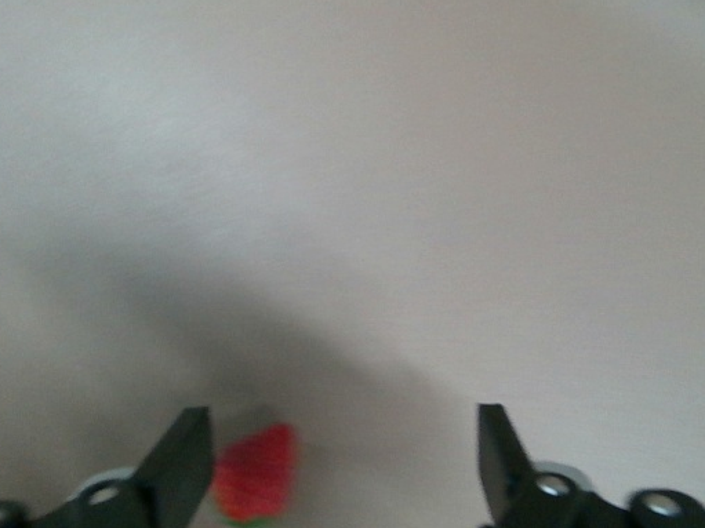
1. how about the red strawberry, up or down from the gripper's centerline in the gripper cam?
down
2. How should I move, left or right, to get my gripper in line with the red strawberry?
left
3. Ignoring left-right and up-down, how far ahead of the fingers along the approach axis is the red strawberry in inches? Leave out the unit.
1.4
